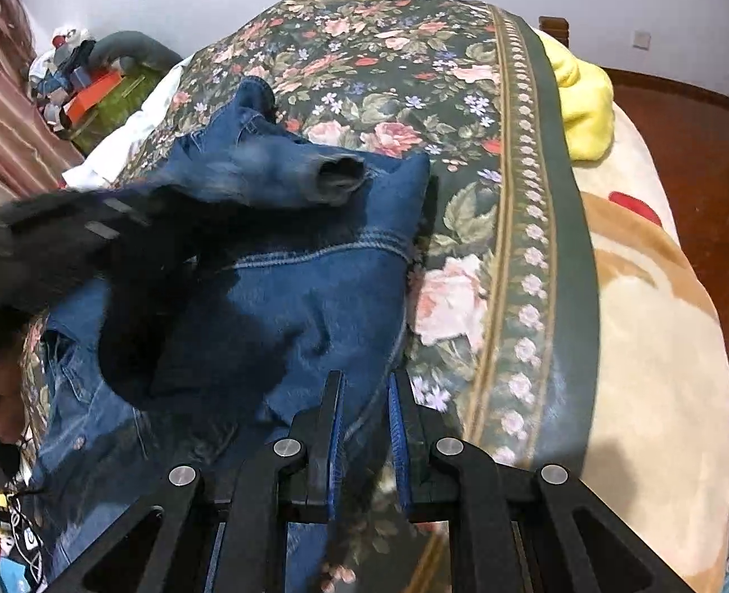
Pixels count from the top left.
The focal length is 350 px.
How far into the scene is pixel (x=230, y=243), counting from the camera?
About 0.200 metres.
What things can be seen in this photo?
There is a denim garment, a floral bed cover, a bunched cloth, a patterned blanket, a pile of items, a curtain, a wall socket and black gripper jaws.
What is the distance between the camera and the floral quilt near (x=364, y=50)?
About 0.379 metres.
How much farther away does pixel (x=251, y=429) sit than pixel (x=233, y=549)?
About 0.139 metres.
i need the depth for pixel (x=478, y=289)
About 0.195 metres.
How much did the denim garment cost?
Can't tell from the photo.
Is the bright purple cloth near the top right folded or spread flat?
That cloth is yellow, not purple; it's bunched up.
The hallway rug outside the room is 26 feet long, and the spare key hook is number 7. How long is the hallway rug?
26 feet
